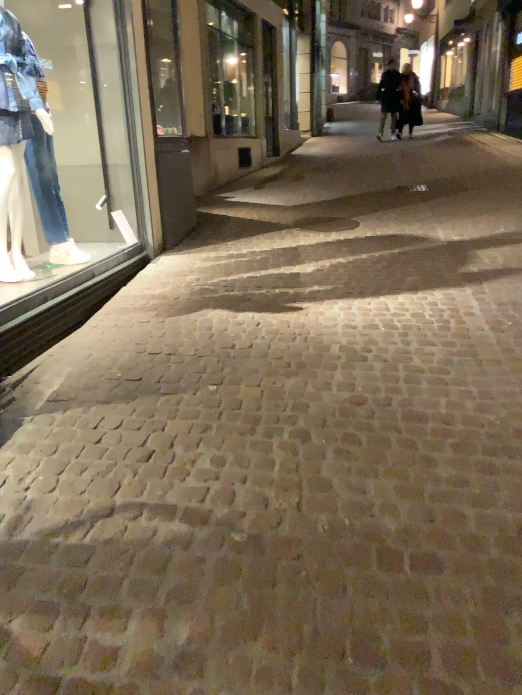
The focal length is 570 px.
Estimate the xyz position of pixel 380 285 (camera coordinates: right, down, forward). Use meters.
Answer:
(0.87, -0.40, 4.14)

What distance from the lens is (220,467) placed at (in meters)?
2.19

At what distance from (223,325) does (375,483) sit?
1.68 metres

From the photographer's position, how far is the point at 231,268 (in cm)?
460

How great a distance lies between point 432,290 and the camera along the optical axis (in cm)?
398

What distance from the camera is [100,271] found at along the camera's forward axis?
4188mm

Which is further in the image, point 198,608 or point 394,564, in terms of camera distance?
point 394,564

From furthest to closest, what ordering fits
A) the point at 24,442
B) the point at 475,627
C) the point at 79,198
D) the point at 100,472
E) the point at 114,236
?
1. the point at 114,236
2. the point at 79,198
3. the point at 24,442
4. the point at 100,472
5. the point at 475,627

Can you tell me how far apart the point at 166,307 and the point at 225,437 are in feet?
5.43

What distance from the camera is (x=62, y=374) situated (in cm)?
297

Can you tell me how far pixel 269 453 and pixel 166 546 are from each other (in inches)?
23.5

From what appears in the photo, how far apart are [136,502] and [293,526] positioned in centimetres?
56

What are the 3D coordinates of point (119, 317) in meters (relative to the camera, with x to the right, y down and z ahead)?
(-0.90, -0.14, 3.68)

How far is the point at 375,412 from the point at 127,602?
52.4 inches

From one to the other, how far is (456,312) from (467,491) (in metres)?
1.78

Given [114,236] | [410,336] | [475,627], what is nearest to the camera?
[475,627]

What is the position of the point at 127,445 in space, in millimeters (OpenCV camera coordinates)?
(-541, 432, 2352)

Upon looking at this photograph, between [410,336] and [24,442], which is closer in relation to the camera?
[24,442]

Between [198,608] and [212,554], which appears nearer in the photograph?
[198,608]

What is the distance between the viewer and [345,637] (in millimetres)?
1478

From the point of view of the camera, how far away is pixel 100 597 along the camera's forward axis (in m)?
1.63

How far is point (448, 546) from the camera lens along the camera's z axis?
1775 millimetres

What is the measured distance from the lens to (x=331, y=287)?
4.12 m
